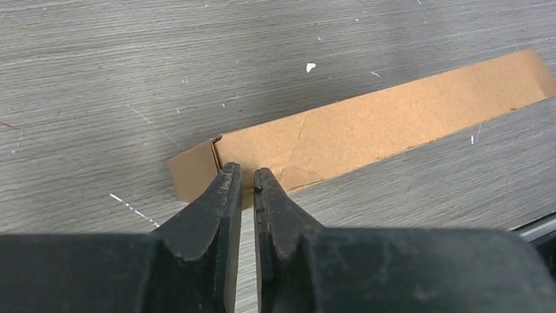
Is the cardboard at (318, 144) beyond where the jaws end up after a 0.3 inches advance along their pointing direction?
Yep
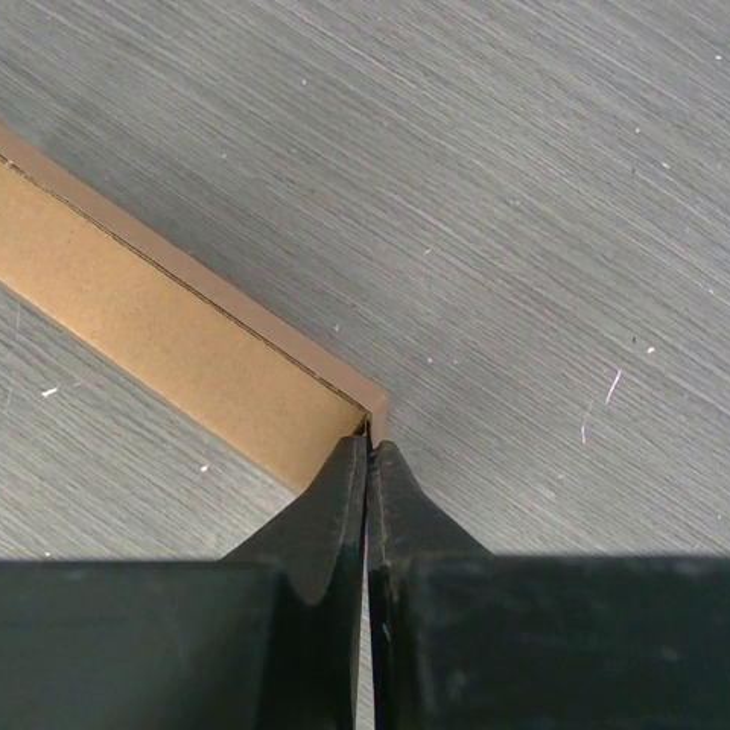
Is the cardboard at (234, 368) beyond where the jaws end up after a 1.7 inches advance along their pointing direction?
Nope
